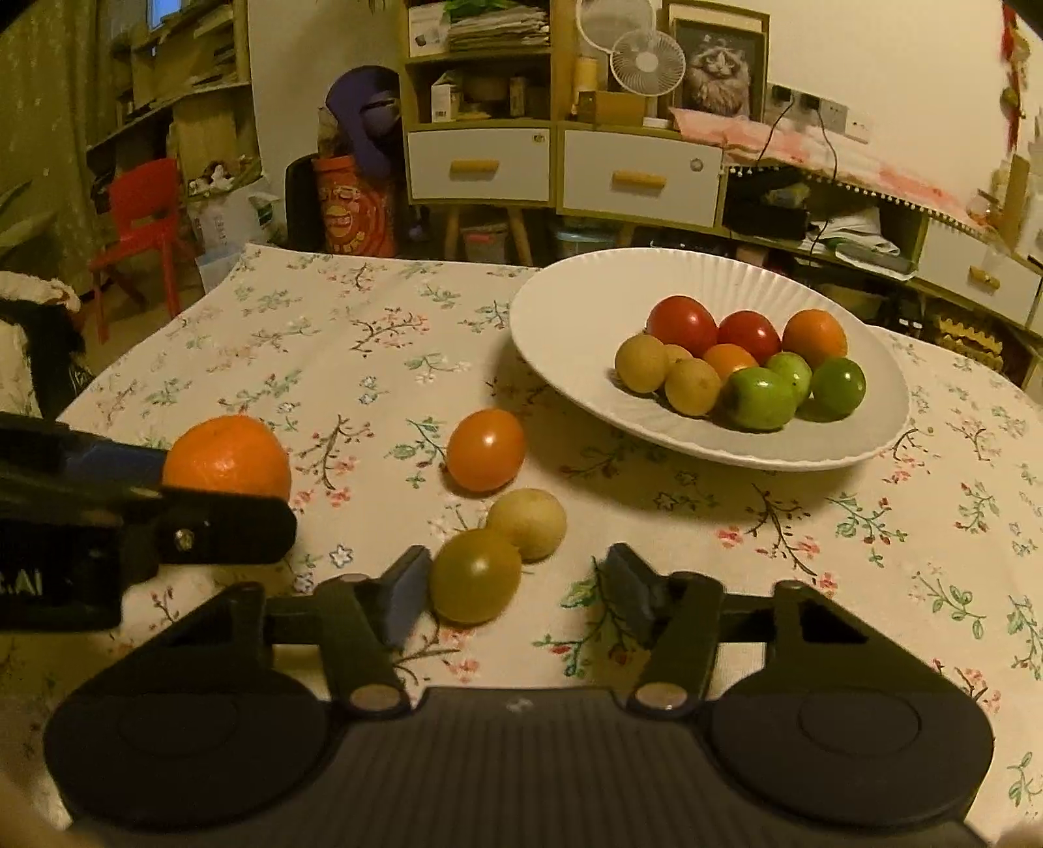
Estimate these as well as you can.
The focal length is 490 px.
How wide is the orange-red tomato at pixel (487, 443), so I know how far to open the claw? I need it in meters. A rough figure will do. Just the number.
0.03
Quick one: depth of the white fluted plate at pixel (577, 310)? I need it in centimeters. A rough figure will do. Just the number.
26
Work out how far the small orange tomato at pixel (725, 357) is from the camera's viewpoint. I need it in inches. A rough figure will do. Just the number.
8
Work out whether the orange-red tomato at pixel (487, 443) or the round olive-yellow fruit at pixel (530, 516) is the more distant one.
orange-red tomato
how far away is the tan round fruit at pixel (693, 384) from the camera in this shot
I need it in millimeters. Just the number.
195
